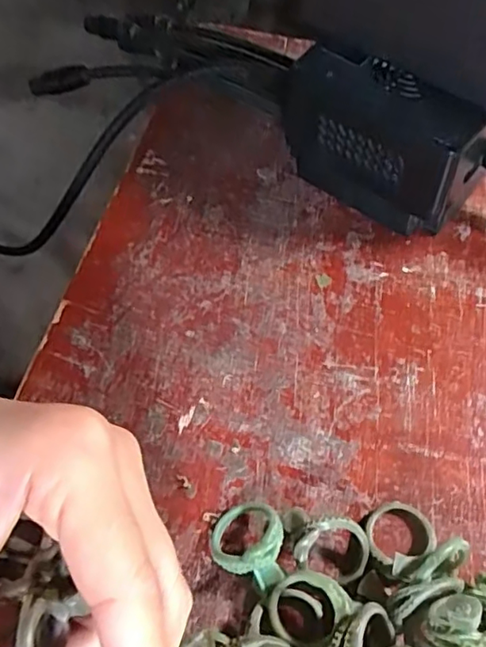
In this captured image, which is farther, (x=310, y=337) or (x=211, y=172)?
(x=211, y=172)

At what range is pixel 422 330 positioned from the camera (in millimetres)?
217

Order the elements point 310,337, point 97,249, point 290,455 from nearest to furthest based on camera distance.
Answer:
point 290,455, point 310,337, point 97,249

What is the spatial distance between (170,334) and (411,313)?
96 mm

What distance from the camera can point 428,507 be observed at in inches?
7.03

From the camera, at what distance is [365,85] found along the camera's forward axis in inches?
8.88

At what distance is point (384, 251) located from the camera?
24.0cm

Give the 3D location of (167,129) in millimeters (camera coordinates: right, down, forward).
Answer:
(-35, -92, 292)

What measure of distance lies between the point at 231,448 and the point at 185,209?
11.4cm

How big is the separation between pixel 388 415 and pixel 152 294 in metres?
0.10

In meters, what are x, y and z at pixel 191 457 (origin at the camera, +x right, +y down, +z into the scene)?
(-0.018, 0.047, 0.194)

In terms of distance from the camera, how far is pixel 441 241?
0.792ft

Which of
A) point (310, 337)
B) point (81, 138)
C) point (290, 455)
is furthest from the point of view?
point (81, 138)

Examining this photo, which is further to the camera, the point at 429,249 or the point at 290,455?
the point at 429,249

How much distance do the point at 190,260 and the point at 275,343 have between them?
0.172 ft

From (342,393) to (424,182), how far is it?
0.286 ft

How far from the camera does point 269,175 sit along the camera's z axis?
0.27m

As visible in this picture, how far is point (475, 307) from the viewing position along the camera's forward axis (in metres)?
0.22

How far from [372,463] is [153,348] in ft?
0.30

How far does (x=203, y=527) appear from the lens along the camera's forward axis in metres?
0.18

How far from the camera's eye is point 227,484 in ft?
0.61

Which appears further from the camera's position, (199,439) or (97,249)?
(97,249)

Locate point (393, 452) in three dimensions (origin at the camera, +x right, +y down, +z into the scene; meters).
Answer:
(0.053, 0.046, 0.190)
